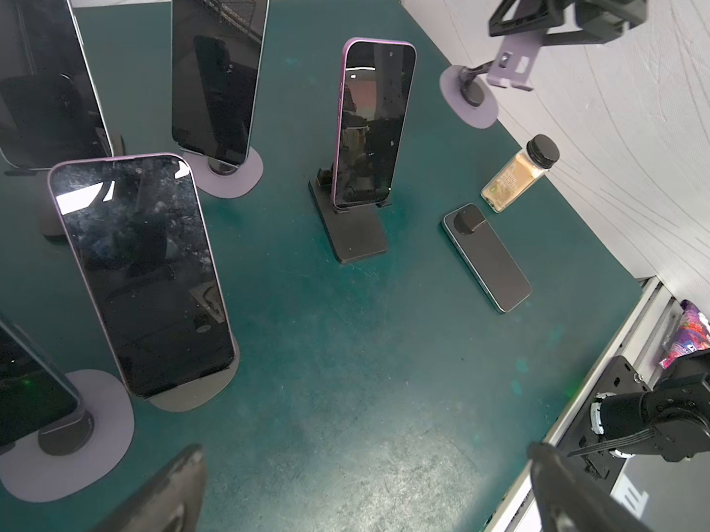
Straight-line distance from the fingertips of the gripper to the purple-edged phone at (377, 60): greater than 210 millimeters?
Yes.
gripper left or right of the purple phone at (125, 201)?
right
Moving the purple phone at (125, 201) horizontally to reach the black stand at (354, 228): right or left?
right
